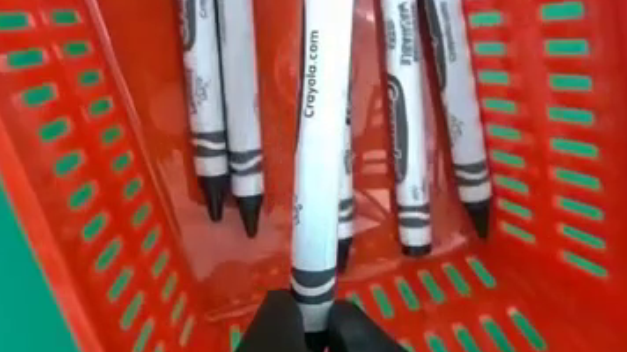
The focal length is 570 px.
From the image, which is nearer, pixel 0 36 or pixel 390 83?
pixel 0 36

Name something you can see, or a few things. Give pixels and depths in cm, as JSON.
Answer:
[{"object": "red tray", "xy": [43, 175], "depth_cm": 10.0}]

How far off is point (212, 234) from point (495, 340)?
0.078m

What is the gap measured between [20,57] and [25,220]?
0.032m

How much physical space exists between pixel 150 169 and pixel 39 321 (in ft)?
0.181

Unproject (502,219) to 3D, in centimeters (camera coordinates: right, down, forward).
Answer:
(5.0, 1.2, 15.9)

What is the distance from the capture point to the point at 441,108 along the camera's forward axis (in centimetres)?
15.7

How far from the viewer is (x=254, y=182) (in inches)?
5.87

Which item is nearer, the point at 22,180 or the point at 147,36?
the point at 22,180

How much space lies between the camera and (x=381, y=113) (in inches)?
6.18

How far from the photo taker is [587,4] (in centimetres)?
11.3

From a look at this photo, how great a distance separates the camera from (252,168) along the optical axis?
0.148m

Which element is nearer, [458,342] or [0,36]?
[0,36]

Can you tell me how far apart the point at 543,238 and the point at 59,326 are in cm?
13.3

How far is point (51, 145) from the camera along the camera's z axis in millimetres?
106

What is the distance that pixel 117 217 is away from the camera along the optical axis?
0.125m

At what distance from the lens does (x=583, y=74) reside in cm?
11.8

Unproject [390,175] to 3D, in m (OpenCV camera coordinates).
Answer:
(0.021, 0.000, 0.161)
